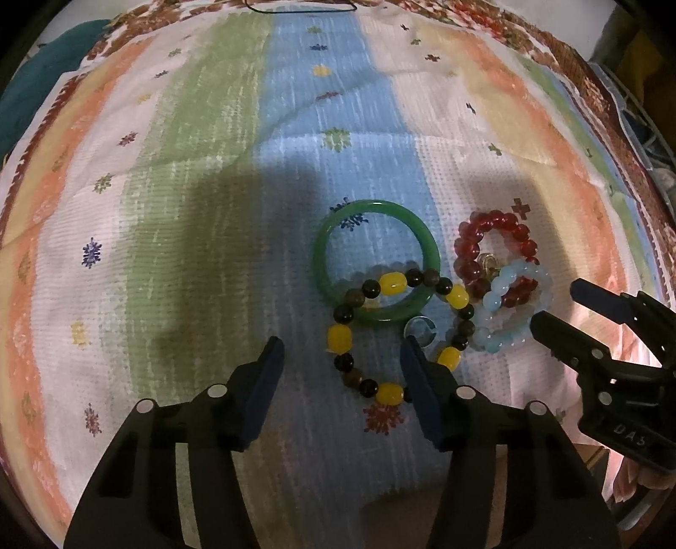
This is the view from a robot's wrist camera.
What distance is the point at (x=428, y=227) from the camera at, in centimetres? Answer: 15.4
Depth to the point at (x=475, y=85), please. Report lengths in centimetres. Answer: 22.1
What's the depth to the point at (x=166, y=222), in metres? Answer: 0.134
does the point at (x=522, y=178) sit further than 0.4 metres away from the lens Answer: No.
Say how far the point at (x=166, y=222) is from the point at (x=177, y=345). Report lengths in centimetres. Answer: 7.7
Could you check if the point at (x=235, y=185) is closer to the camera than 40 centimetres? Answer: Yes.
